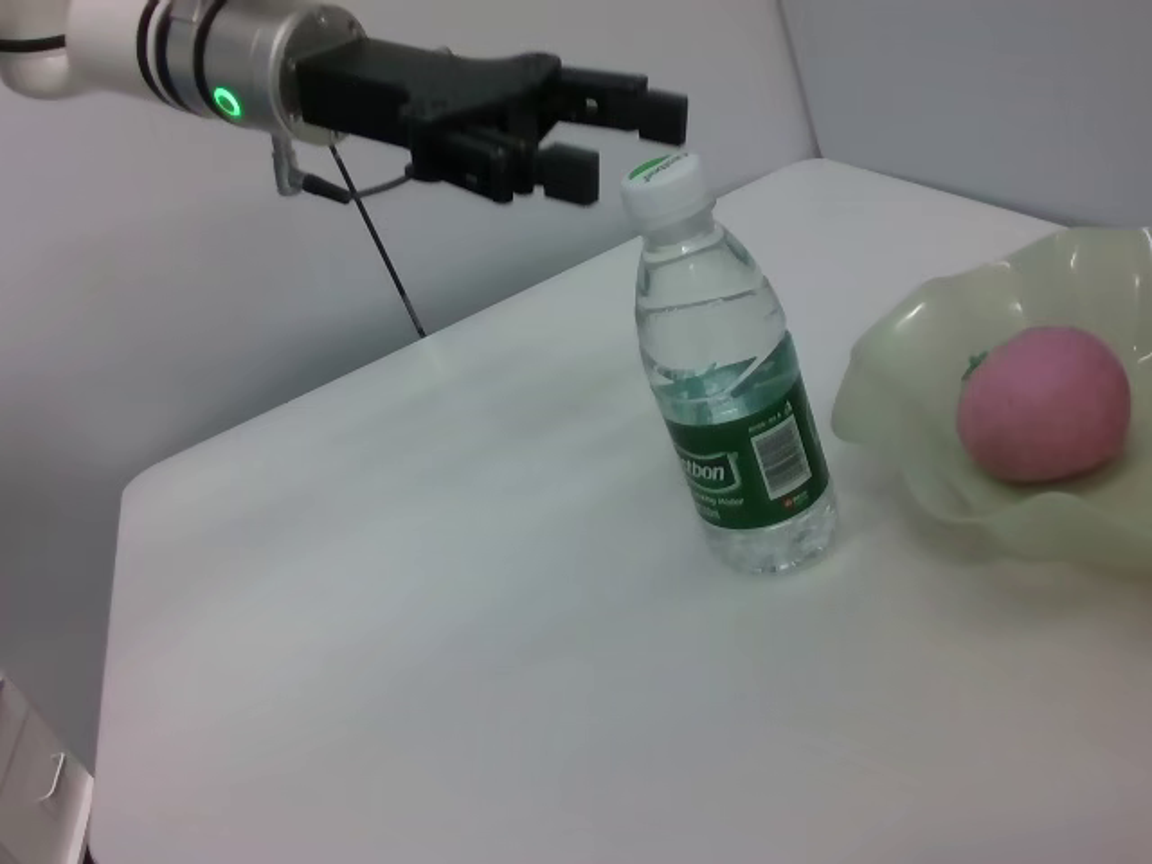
To fit around the bottle, the fingers should spread 57 millimeters.
The bottle has a depth from the camera of 410 millimeters.
